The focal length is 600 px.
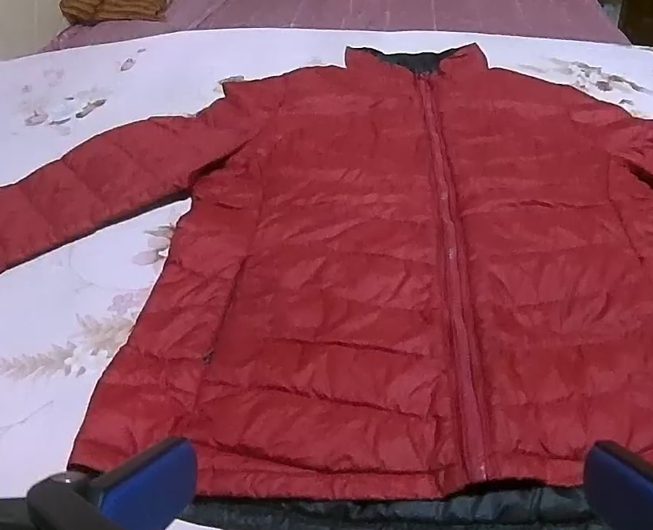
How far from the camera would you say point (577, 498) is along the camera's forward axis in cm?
27.2

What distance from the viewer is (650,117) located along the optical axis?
65.2 cm

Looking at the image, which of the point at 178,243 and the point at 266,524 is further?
the point at 178,243

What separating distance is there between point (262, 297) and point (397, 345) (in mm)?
105

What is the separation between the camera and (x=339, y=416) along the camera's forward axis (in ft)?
1.036

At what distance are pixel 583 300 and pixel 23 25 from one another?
1.763m

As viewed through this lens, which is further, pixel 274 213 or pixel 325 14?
pixel 325 14

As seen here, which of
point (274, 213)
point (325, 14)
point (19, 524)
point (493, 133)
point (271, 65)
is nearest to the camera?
point (19, 524)

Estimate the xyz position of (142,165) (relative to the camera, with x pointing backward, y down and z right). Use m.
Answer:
(-0.551, -0.096, -0.178)

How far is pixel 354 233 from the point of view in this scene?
1.491 feet

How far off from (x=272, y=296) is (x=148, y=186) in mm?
198

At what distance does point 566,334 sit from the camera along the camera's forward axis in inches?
14.75

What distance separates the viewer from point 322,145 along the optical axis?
1.882ft

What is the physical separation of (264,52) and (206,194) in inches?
15.48

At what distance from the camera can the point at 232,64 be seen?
79.5 cm

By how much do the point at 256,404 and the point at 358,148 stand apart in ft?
1.022

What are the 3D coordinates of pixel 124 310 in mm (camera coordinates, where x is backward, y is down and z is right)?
(-421, 32, -149)

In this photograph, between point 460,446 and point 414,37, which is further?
point 414,37

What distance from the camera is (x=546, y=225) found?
453 mm

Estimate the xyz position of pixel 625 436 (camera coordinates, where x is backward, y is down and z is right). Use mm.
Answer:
(-293, 95, 165)

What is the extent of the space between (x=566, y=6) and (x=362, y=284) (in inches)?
73.48

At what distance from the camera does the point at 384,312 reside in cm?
38.7

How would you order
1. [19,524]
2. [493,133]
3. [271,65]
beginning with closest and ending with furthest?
[19,524], [493,133], [271,65]
